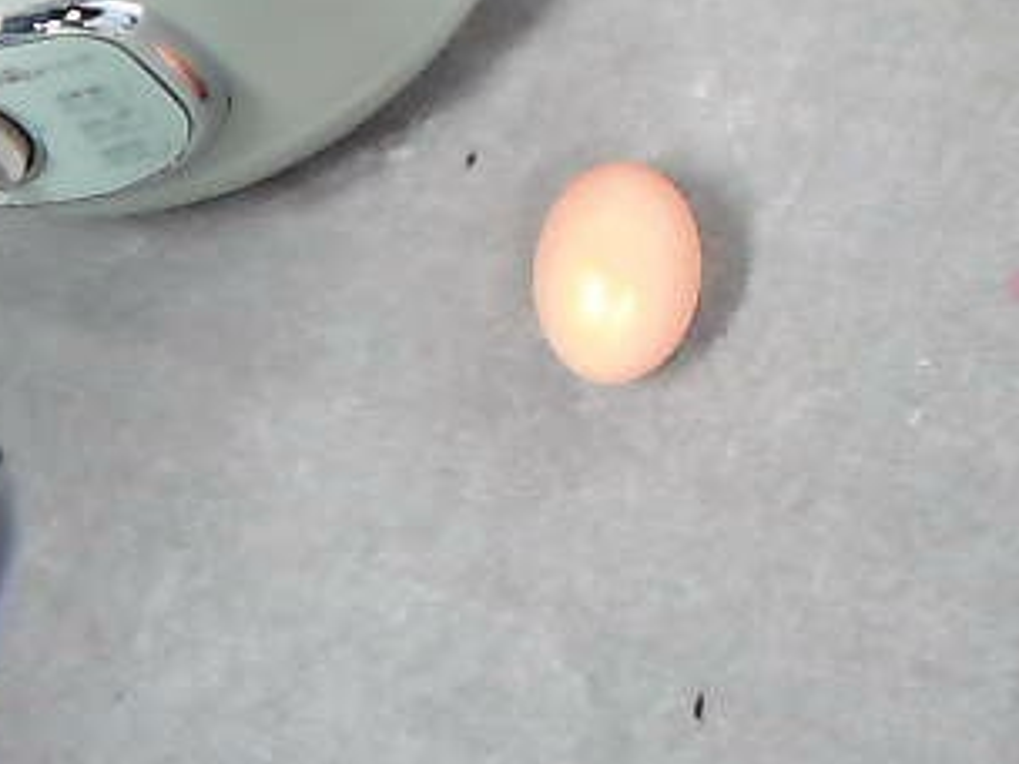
Operator: Please tell me the depth of the egg as seen from the camera. Use a full sentence.
Robot: From the look of it, the egg is 37.1 centimeters from the camera.
Operator: Do you know how wide the egg is? Tell me briefly.
Robot: The real width of the egg is roughly 4.1 centimeters.
